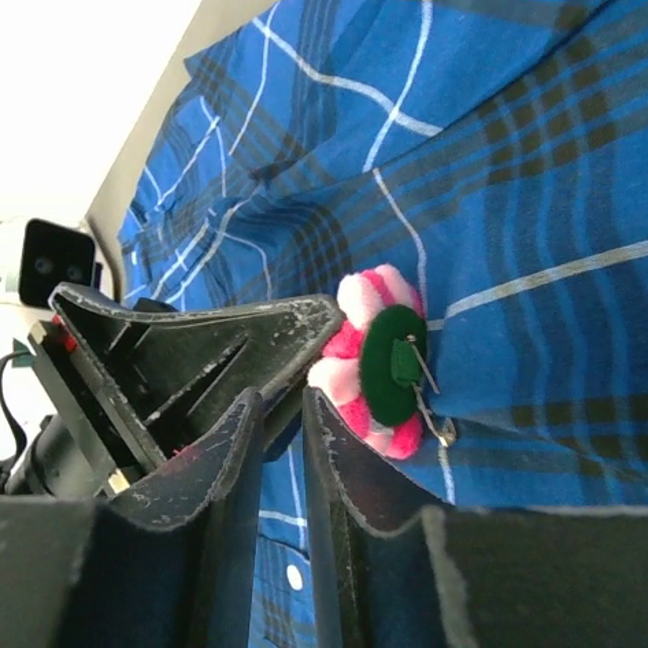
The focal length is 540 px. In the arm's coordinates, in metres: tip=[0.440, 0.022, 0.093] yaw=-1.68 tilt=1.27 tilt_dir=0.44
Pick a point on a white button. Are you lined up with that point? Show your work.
White button: at (293, 576)
Going straight down, the gripper lands at: (433, 392)
Offset right in the image ≈ -0.122 m
Offset up in the image ≈ -0.103 m
Image right, in the arm's axes = (cos(yaw), sin(yaw)) = (cos(-1.68), sin(-1.68)) = (-0.109, -0.994)
Image up, in the arm's axes = (-sin(yaw), cos(yaw)) = (0.994, -0.109)
Move = offset right · image right + offset up · image up = -0.122 · (-0.109, -0.994) + (-0.103) · (0.994, -0.109) = (-0.089, 0.132) m
Goal = tip + move = (0.440, 0.022) + (-0.089, 0.132) = (0.351, 0.154) m
Distance to move = √((-0.089)² + 0.132²) = 0.159 m
Lined up (within 0.02 m)? 0.159 ≥ 0.02, so no
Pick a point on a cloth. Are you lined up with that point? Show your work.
Cloth: at (517, 147)
Going straight down, the gripper lands at: (433, 392)
Offset right in the image ≈ 0.028 m
Offset up in the image ≈ 0.076 m
Image right, in the arm's axes = (cos(yaw), sin(yaw)) = (cos(-1.68), sin(-1.68)) = (-0.109, -0.994)
Image up, in the arm's axes = (-sin(yaw), cos(yaw)) = (0.994, -0.109)
Move = offset right · image right + offset up · image up = 0.028 · (-0.109, -0.994) + 0.076 · (0.994, -0.109) = (0.072, -0.036) m
Goal = tip + move = (0.440, 0.022) + (0.072, -0.036) = (0.512, -0.014) m
Distance to move = √(0.072² + (-0.036)²) = 0.080 m
Lined up (within 0.02 m)? 0.080 ≥ 0.02, so no
